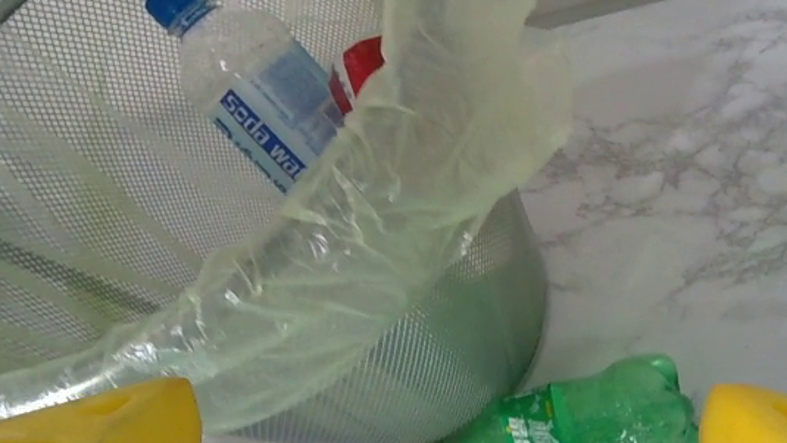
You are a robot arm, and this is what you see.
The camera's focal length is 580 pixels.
Is the blue-capped bottle at <249, 96> the wrong answer to 'which is more to the right in this image, the blue-capped bottle at <249, 96> or the green bottle at <580, 434>?'
Yes

If the image were flipped horizontally, which would be further left, the blue-capped bottle at <249, 96> or the green bottle at <580, 434>?
The green bottle

